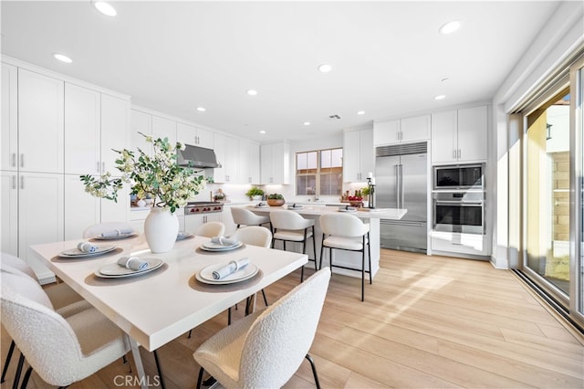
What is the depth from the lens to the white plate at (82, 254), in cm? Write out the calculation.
Opposite edges: (57, 255), (115, 250)
Real size parallel to the image plane ≈ 35.1 cm
Size in pixels = √((115 - 57)² + (255 - 250)²) = 58 px
Focal length ≈ 220 px
Distance from the camera = focal length · real size / size in pixels = 220 · 35.1 / 58 = 133.1 cm
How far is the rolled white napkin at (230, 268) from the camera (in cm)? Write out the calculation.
Opposite edges: (212, 277), (248, 259)
Real size parallel to the image plane ≈ 18.3 cm
Size in pixels = √((248 - 212)² + (277 - 259)²) = 40 px
Distance from the camera = focal length · real size / size in pixels = 220 · 18.3 / 40 = 100.7 cm
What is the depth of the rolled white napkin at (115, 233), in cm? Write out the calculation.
Opposite edges: (100, 234), (134, 232)
Real size parallel to the image plane ≈ 27.8 cm
Size in pixels = √((134 - 100)² + (234 - 232)²) = 34 px
Distance from the camera = focal length · real size / size in pixels = 220 · 27.8 / 34 = 179.9 cm
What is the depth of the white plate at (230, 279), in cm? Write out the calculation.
Opposite edges: (195, 274), (258, 272)
Real size parallel to the image plane ≈ 28.5 cm
Size in pixels = √((258 - 195)² + (274 - 272)²) = 63 px
Distance from the camera = focal length · real size / size in pixels = 220 · 28.5 / 63 = 99.5 cm
